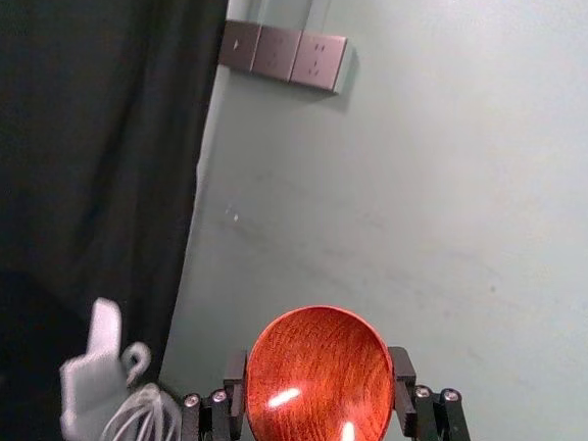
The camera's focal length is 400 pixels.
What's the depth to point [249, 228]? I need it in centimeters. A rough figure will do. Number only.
83
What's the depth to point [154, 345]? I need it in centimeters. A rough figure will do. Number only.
93
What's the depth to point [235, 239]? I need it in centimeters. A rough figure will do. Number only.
85
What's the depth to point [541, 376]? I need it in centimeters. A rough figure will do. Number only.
60
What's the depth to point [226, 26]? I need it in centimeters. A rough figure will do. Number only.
77
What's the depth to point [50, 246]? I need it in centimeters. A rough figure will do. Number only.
76
